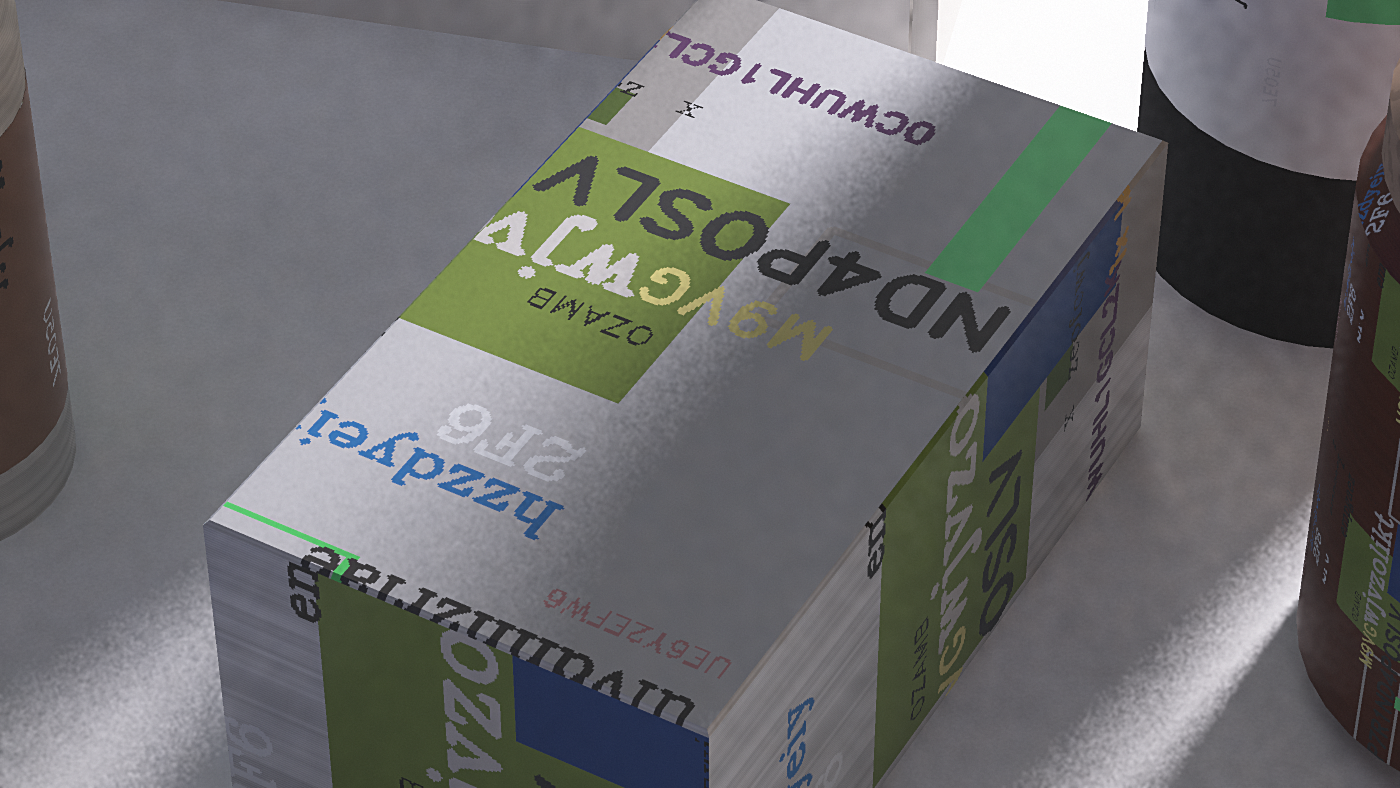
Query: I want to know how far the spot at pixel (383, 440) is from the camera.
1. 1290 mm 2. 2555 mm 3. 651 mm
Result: 3. 651 mm
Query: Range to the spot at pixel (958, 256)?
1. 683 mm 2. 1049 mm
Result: 1. 683 mm
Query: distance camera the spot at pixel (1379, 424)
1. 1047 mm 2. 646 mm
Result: 2. 646 mm
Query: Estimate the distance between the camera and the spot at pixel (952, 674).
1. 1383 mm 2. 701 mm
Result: 2. 701 mm
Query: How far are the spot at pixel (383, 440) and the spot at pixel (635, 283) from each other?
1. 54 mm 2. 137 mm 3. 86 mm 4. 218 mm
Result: 1. 54 mm
